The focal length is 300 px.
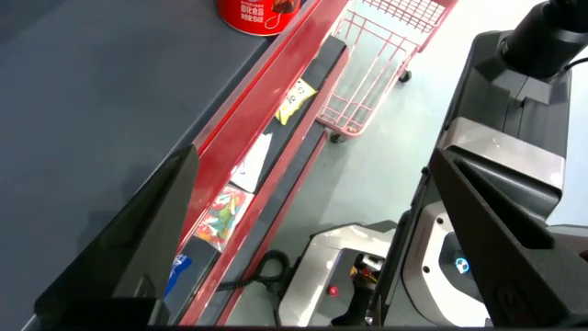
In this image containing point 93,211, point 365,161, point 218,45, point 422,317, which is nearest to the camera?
point 93,211

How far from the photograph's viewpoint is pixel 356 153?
4.265ft

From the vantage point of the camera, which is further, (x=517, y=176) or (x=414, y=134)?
(x=414, y=134)

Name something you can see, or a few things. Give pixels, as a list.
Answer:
- pink wire cart [373, 68]

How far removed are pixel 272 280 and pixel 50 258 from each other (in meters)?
0.873

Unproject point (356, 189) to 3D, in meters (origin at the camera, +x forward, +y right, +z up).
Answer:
(1.235, 0.258, -0.070)

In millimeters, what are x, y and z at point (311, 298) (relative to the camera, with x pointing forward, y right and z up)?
(826, 52, -343)

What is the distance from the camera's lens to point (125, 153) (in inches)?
7.02

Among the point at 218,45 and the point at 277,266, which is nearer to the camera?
the point at 218,45

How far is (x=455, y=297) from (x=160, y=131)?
0.312 meters

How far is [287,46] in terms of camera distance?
0.791ft

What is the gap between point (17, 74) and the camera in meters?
0.191

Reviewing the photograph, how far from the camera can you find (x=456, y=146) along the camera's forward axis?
378mm

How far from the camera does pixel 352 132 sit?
4.089ft

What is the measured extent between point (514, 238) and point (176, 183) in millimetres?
105

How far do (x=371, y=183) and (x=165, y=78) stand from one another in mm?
1142

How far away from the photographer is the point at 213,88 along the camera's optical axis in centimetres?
20.6

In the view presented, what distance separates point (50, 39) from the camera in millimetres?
205
